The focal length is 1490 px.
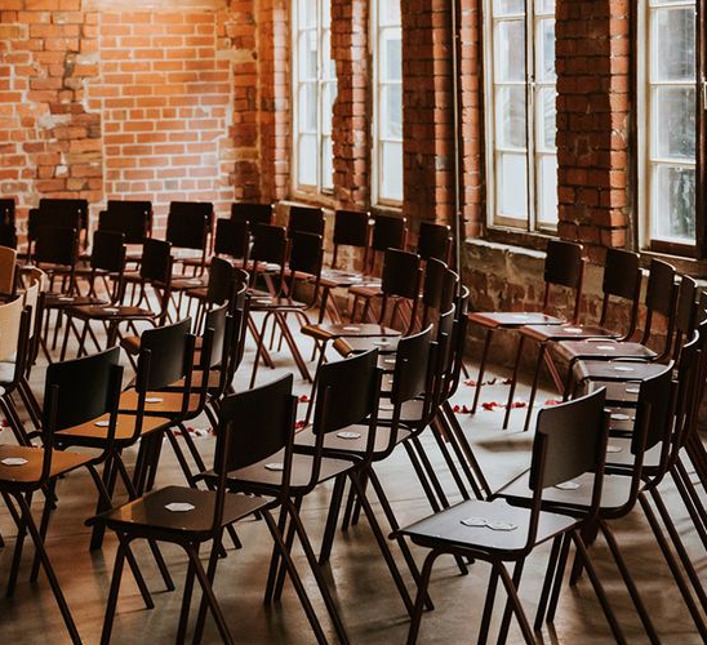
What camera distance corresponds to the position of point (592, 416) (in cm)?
428

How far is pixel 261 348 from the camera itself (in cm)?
938

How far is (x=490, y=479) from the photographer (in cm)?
685

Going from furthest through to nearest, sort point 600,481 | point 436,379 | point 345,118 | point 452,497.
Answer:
1. point 345,118
2. point 452,497
3. point 436,379
4. point 600,481

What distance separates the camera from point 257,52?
1296 centimetres

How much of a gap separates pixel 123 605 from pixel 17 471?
595mm

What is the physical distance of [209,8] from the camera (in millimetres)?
12755

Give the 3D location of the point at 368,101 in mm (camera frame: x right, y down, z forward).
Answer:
(112, -1675, 11256)

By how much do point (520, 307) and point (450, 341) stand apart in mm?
3428

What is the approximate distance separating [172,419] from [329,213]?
6.40m

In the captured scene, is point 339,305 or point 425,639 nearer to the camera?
point 425,639

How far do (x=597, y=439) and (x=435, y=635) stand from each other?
991 millimetres

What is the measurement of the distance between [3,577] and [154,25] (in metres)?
7.87

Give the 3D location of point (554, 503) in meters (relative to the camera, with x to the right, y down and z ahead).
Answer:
(0.61, 0.55, 4.52)

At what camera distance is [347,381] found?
4.89 m

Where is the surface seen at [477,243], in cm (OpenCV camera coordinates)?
(82, -52, 984)

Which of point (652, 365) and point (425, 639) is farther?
point (652, 365)

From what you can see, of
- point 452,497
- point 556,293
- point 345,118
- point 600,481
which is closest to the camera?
point 600,481

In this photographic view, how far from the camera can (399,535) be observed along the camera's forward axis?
14.7ft

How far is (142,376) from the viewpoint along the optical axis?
5273 mm

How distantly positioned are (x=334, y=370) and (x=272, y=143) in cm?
829

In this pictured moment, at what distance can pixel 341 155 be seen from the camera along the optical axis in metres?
11.5
